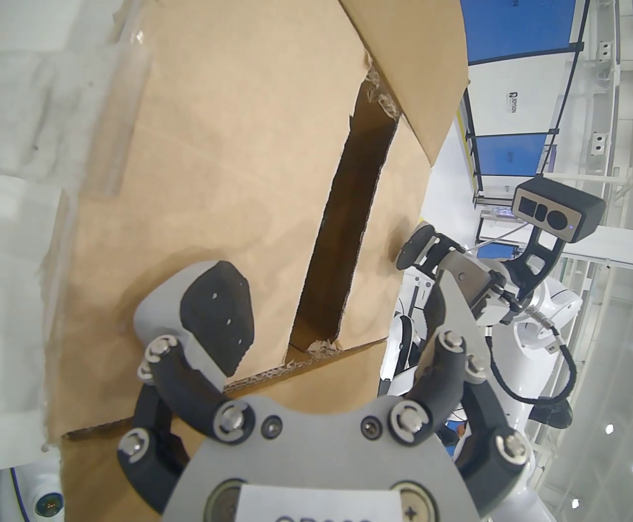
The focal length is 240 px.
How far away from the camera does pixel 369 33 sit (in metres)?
0.15

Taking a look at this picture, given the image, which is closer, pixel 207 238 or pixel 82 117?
pixel 82 117

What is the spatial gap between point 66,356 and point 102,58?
9.7 centimetres

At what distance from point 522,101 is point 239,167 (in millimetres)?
3946

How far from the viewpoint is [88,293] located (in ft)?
0.25

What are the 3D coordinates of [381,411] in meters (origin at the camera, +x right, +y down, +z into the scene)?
(0.016, 0.040, 0.061)

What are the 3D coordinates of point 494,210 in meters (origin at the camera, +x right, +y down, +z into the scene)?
(3.756, -1.096, 4.989)

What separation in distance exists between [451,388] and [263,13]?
161mm

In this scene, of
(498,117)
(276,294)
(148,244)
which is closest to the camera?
(148,244)

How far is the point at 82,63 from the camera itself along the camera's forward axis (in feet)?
0.21

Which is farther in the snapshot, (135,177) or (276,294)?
(276,294)

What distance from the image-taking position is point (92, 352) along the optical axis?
7.9 centimetres

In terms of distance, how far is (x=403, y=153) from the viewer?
236mm

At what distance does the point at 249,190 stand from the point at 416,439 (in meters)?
0.12

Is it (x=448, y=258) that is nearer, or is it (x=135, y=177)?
(x=135, y=177)

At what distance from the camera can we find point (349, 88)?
6.01 inches

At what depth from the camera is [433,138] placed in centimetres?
27.4

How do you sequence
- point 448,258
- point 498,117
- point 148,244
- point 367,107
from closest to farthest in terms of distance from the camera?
point 148,244, point 367,107, point 448,258, point 498,117

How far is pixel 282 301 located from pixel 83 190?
0.11 meters

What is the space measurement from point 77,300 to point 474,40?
333.6 cm

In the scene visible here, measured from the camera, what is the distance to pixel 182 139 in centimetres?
8.7

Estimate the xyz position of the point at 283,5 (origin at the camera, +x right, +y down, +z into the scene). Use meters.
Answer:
(-0.018, -0.118, 0.101)

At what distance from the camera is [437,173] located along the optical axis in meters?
2.86
